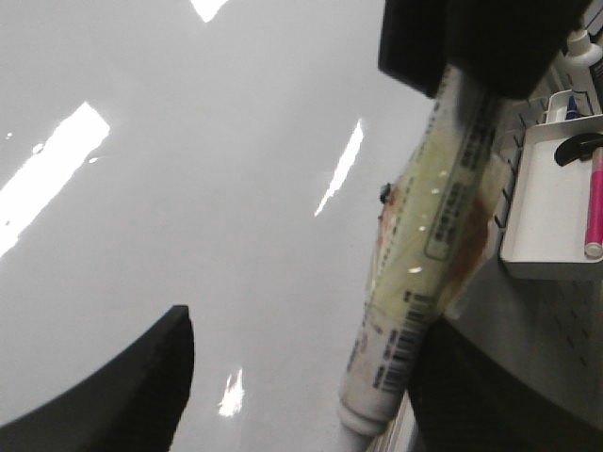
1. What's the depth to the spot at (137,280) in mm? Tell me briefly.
237 millimeters, roughly.
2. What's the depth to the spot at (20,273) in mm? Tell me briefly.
226 millimeters, roughly.
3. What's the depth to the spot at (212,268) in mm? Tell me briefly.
249 millimeters, roughly.
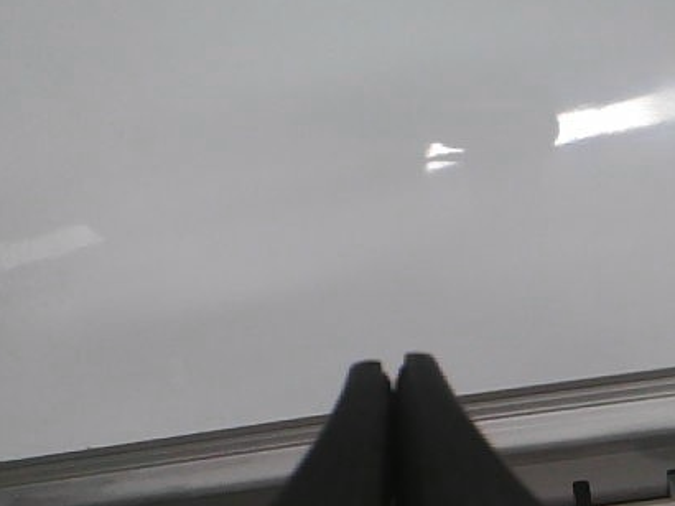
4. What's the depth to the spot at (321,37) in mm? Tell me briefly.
247 millimeters, roughly.
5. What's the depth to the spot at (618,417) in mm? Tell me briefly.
245 millimeters, roughly.
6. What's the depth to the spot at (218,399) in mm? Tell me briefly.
271 millimeters, roughly.
